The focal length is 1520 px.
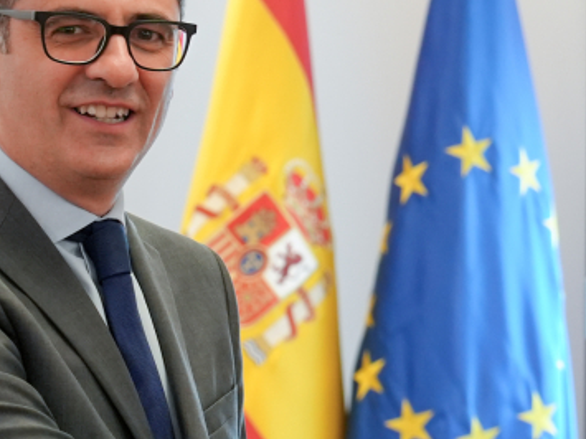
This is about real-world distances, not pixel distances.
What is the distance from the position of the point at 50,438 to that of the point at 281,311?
80.4 inches

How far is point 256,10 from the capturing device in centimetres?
364

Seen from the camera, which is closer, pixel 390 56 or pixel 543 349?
pixel 543 349

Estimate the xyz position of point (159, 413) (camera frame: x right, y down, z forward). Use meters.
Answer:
(-0.14, 0.21, 1.68)

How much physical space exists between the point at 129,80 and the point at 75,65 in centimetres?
6

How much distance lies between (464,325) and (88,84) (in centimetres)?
205

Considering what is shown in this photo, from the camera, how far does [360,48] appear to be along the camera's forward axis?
4.45 metres

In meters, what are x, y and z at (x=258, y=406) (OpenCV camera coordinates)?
(-0.08, 0.44, 3.57)

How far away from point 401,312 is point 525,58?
736 millimetres

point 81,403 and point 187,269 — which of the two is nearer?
point 81,403

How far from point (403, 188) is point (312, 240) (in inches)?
11.0

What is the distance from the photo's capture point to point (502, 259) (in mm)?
3655

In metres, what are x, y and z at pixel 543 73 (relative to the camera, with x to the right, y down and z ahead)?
(0.73, -0.43, 4.38)

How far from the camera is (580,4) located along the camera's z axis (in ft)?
14.2

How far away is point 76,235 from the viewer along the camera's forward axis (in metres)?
1.72

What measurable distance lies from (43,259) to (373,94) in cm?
292

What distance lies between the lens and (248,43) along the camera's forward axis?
3.62 m

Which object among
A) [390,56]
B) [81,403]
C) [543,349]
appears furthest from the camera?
[390,56]

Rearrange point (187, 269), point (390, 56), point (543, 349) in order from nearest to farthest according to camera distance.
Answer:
point (187, 269)
point (543, 349)
point (390, 56)

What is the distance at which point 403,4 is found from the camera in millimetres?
4546

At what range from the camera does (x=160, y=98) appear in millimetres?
1782

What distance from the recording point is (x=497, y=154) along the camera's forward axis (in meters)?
3.72
